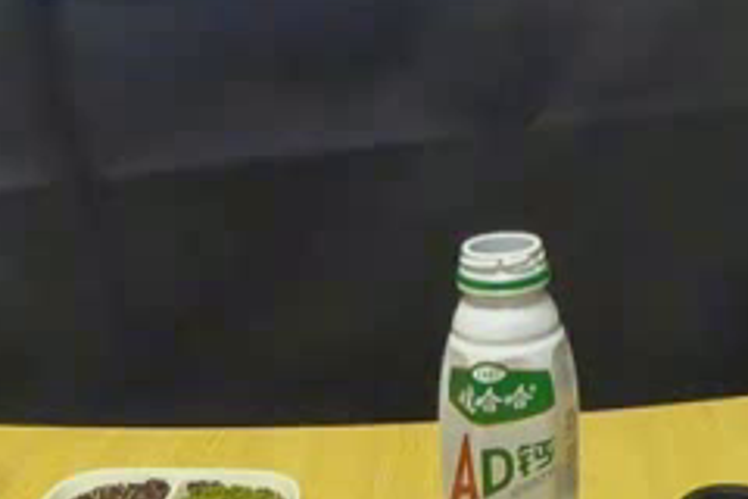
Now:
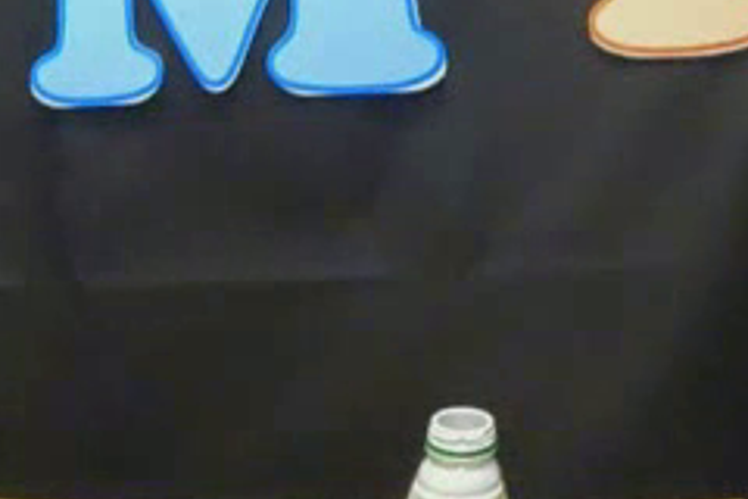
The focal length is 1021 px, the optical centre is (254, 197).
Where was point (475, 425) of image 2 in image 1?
[517, 249]
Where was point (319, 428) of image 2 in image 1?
[372, 319]
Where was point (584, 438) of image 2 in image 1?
[679, 313]
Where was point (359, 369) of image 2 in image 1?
[414, 246]
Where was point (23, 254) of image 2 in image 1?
[32, 149]
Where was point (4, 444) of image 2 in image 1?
[26, 365]
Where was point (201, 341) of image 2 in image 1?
[234, 232]
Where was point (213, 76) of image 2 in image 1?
out of view
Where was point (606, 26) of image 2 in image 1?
out of view
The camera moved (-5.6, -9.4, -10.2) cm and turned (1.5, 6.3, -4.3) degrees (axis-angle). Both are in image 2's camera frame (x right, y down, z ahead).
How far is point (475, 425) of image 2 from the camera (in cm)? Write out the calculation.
Same point in image 1: (517, 249)
Lens distortion: too large to triangulate
Depth ≈ 50.8 cm
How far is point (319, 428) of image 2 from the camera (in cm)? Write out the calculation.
Same point in image 1: (372, 319)
Lens distortion: too large to triangulate
Depth ≈ 85.5 cm
